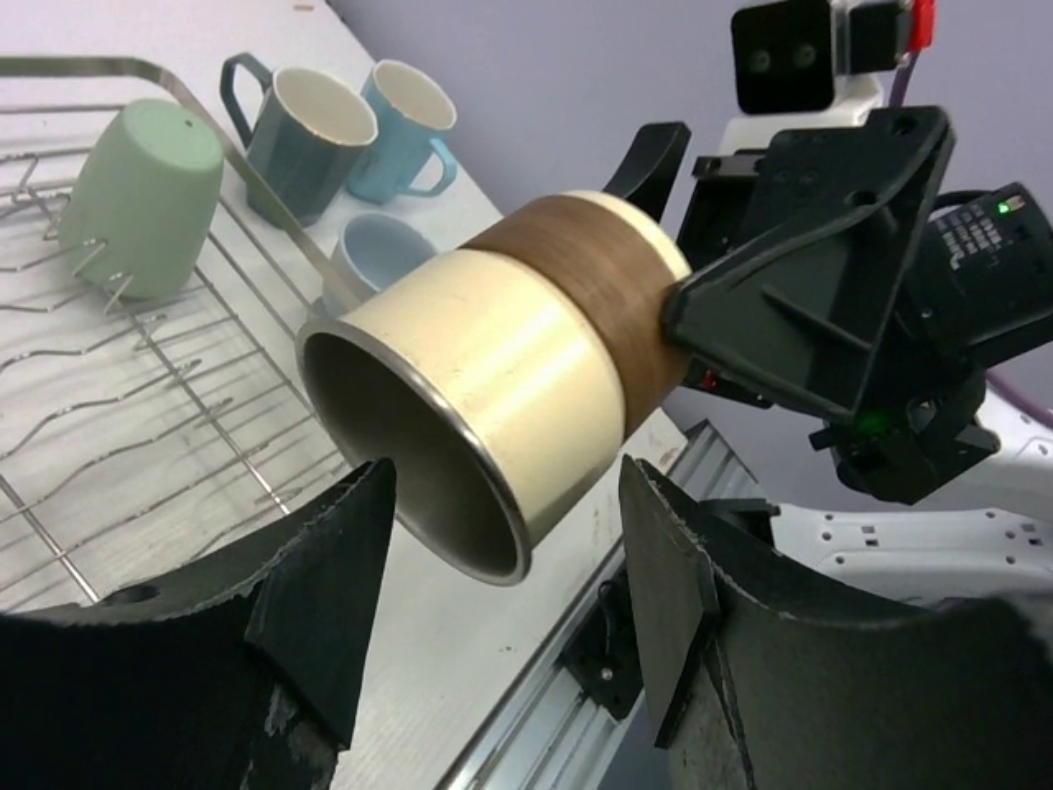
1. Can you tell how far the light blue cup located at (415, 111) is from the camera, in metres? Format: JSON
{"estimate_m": 0.596}
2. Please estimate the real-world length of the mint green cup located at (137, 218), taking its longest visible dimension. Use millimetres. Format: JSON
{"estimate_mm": 121}
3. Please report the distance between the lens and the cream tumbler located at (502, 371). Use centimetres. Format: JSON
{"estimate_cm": 13.1}
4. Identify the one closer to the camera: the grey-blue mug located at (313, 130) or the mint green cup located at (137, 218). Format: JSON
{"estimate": "mint green cup"}
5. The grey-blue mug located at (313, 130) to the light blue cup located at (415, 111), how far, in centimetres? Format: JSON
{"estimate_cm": 15.9}
